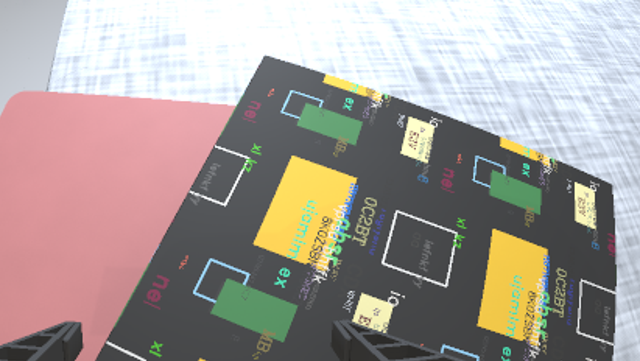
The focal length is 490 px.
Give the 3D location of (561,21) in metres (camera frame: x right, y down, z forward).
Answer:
(0.224, -0.138, 0.398)

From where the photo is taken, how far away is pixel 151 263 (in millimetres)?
185

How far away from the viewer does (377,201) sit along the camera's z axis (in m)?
0.22

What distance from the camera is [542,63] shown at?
1.166 feet

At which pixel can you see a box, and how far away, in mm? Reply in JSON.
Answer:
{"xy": [388, 257], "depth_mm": 206}

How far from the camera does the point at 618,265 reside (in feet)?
0.87

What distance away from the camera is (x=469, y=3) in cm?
38.1

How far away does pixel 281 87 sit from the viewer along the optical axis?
24.9 centimetres

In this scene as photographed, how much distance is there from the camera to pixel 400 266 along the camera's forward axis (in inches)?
8.05

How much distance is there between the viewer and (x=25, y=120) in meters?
0.25
